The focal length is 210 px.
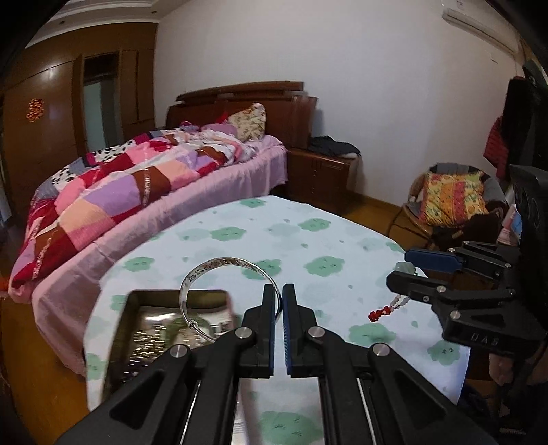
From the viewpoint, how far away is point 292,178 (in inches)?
66.47

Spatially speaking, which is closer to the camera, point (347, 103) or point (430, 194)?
point (430, 194)

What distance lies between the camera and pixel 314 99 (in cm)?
146.0

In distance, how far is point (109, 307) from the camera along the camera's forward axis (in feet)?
0.78

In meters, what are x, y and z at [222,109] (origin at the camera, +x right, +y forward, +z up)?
(-0.548, 1.822, 1.286)

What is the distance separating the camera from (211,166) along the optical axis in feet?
3.75

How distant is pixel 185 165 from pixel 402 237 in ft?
4.40

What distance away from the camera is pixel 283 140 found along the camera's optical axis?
65.51 inches

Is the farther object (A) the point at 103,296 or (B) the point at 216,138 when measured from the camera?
(B) the point at 216,138

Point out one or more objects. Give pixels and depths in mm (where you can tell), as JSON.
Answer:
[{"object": "silver bangle", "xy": [219, 270]}, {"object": "bench", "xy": [308, 240], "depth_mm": 407}, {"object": "open tin box", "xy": [130, 308], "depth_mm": 223}]

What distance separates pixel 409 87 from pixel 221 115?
5.853 ft

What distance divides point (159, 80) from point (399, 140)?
133.30 inches

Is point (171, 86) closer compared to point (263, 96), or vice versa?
point (263, 96)

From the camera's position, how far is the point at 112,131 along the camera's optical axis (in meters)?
2.24

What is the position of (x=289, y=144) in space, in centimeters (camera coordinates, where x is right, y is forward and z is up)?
(11.2, 165.9, 76.9)

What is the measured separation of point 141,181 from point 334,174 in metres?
1.27

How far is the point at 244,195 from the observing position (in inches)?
50.01

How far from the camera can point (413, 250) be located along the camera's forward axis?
6.54 inches
